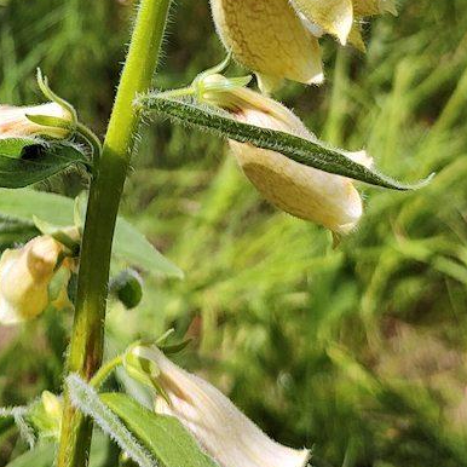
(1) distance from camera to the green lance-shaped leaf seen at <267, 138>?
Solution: The depth is 25.5 cm.
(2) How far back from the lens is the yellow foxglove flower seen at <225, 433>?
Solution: It's about 27.9 cm away.
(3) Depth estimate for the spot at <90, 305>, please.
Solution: Depth: 27.7 cm.
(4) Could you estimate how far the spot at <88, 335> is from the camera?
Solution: About 27.6 cm.
